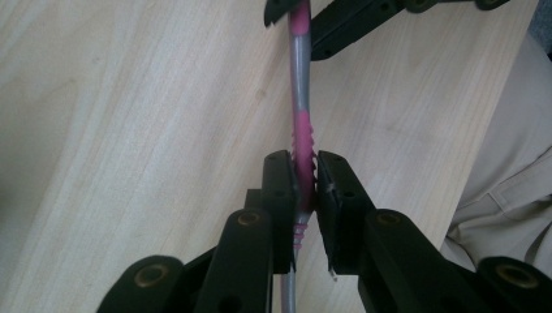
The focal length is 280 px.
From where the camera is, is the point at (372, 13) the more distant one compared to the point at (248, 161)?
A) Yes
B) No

B

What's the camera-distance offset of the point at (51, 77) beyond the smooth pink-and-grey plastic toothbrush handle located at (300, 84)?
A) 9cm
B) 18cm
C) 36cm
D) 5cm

D

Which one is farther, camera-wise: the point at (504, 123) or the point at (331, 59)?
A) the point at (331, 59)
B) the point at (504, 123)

B

